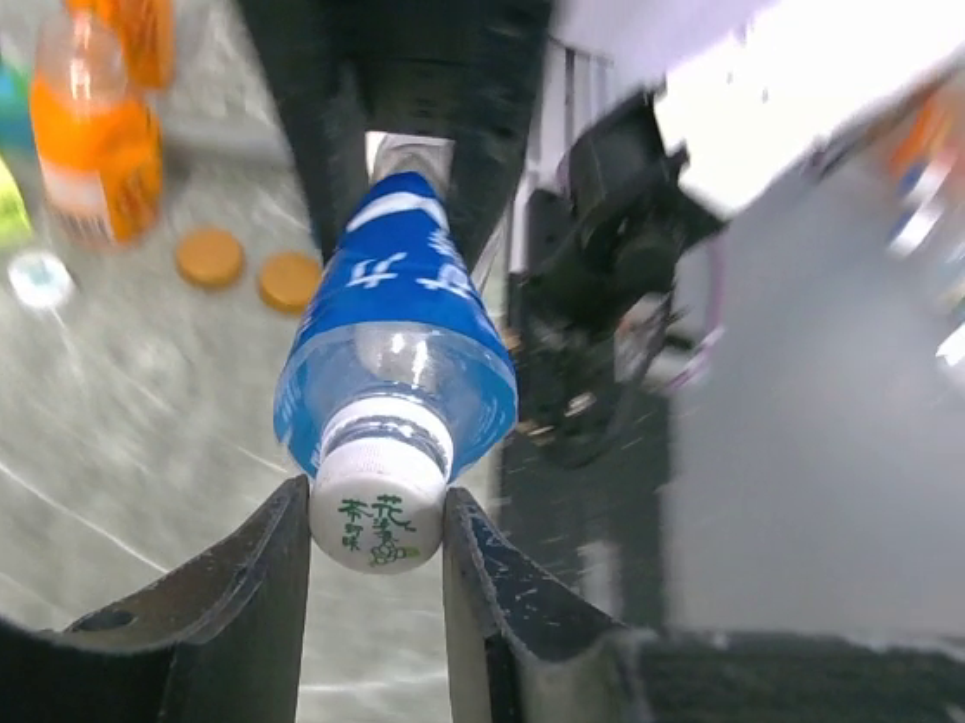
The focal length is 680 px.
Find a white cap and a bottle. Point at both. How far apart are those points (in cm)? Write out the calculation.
White cap: pixel (379, 492), depth ≈ 13.6 cm
Bottle: pixel (97, 137), depth ≈ 33.5 cm
Offset across the image ≈ 21.6 cm
Depth offset = 33.5 − 13.6 = 19.9 cm
Total distance = √(offset across the image² + depth offset²) = √(21.6² + 19.9²) = 29.4 cm
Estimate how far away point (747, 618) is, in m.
0.41
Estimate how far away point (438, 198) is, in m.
0.19
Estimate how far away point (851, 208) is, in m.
0.63
